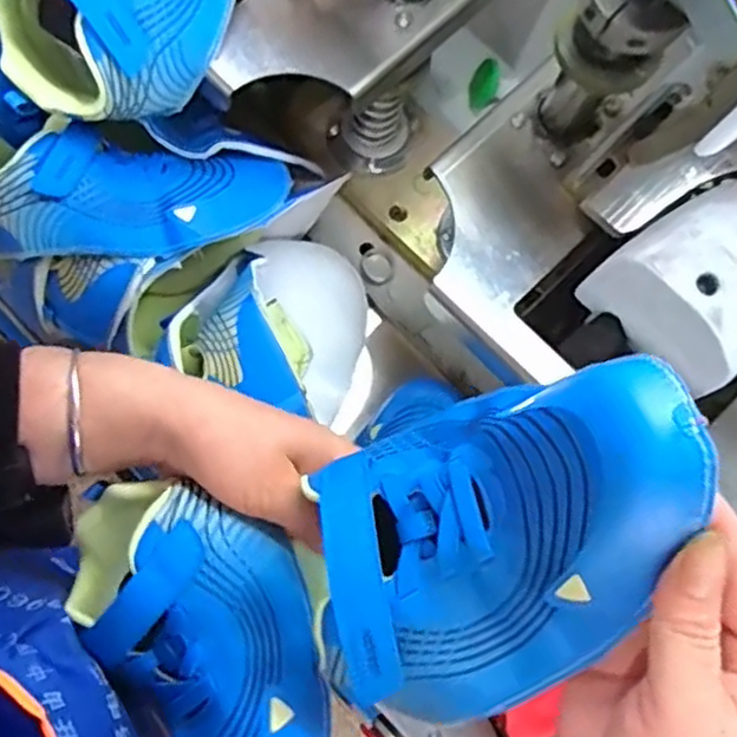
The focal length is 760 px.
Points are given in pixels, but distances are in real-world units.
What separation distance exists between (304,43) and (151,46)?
0.100 m

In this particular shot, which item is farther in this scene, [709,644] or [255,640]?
[255,640]

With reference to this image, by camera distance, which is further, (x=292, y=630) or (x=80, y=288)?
(x=80, y=288)

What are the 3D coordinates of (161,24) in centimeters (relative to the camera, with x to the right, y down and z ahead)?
(-12.2, -19.9, 45.5)

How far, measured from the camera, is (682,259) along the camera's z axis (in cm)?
42.8

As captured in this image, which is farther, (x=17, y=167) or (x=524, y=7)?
(x=524, y=7)

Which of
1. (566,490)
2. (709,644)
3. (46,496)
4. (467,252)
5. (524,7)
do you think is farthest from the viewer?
(524,7)

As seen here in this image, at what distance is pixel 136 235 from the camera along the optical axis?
49.9 cm

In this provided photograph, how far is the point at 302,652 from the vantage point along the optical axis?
34.4 cm

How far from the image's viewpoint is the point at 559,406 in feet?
0.939

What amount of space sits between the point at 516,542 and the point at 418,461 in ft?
0.199

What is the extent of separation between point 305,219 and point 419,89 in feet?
0.578

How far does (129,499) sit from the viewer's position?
393 millimetres

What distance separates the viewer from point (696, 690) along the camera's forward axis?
0.804 ft

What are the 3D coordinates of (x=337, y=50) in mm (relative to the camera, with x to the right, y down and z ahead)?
(-22, -200, 508)

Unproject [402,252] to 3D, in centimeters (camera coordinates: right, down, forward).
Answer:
(2.6, -9.7, 67.1)

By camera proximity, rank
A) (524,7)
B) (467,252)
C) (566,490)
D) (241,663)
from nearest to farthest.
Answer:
1. (566,490)
2. (241,663)
3. (467,252)
4. (524,7)

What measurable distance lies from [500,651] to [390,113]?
0.468m

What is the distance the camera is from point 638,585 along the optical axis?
0.270 metres

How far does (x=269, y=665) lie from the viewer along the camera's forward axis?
1.118ft

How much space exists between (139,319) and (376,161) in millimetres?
233

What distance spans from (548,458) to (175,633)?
19.8 cm

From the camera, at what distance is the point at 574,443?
10.93 inches
